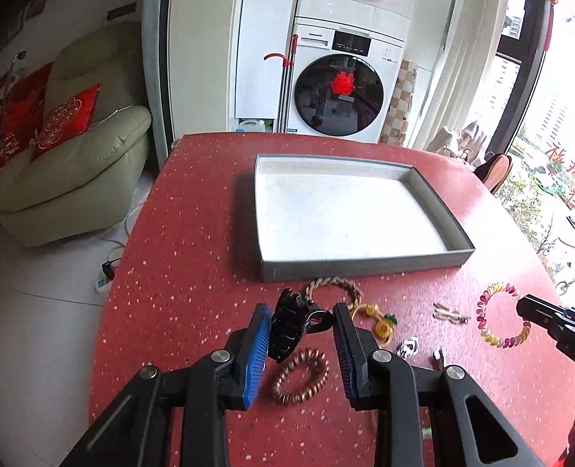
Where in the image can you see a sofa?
[73, 174]

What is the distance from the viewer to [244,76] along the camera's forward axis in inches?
43.18

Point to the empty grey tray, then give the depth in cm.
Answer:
(363, 261), 24.6 cm

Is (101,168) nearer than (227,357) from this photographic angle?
No

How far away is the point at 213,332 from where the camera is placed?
8.40 inches

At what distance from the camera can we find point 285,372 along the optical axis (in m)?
0.183

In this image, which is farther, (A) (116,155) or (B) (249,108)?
(B) (249,108)

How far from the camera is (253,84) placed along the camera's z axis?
3.732 feet

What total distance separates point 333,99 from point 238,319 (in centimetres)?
129.8

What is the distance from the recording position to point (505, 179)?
2.380ft

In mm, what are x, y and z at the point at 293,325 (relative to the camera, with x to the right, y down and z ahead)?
(2, 43, 110)

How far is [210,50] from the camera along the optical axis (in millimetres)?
732

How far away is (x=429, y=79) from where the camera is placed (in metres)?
1.203

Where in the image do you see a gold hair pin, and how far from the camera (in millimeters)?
[450,313], 239 millimeters

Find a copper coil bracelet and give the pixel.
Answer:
[299,377]

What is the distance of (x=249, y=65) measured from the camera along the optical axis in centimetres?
105.3

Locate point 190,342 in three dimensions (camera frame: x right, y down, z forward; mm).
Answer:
(-94, 102, 204)

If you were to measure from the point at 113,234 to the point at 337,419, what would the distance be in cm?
120.3

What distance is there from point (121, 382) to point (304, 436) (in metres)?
0.177

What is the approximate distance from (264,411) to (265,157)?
0.343 m

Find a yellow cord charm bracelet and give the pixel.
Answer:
(379, 321)

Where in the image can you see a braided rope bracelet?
[333,287]

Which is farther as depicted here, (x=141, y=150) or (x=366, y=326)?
(x=141, y=150)
